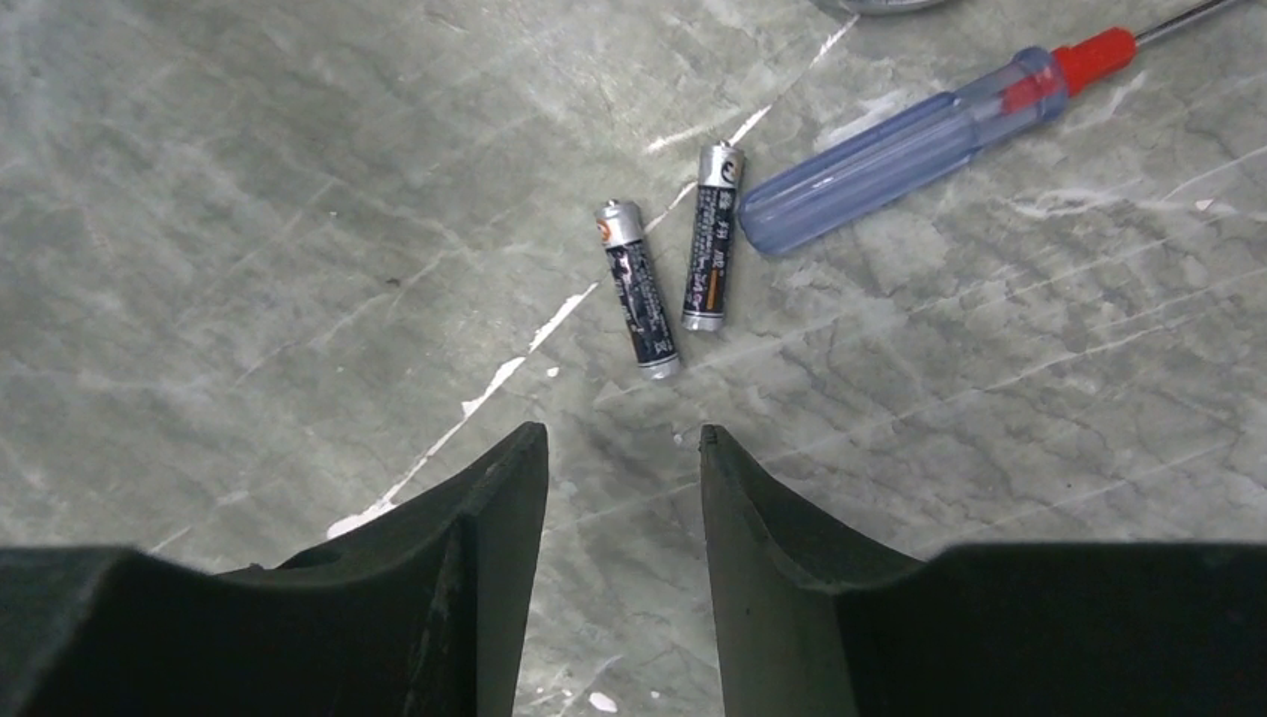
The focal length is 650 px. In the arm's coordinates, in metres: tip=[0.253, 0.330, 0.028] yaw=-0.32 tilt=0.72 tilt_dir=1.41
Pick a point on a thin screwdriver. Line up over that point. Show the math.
Thin screwdriver: at (930, 141)
Spot straight below the gripper: (633, 417)
Offset right in the picture ≈ 0.066 m
Offset up in the picture ≈ 0.065 m
Picture right, in the arm's axes = (cos(yaw), sin(yaw)) = (cos(-0.32), sin(-0.32)) = (0.949, -0.315)
Picture up, in the arm's axes = (-sin(yaw), cos(yaw)) = (0.315, 0.949)
Move = offset right × picture right + offset up × picture up = 0.066 × (0.949, -0.315) + 0.065 × (0.315, 0.949) = (0.083, 0.041) m
New position = tip + move = (0.253, 0.330) + (0.083, 0.041) = (0.336, 0.371) m
Length of the move = √(0.083² + 0.041²) = 0.093 m
Lined up already (within 0.02 m)? 0.093 ≥ 0.02, so no
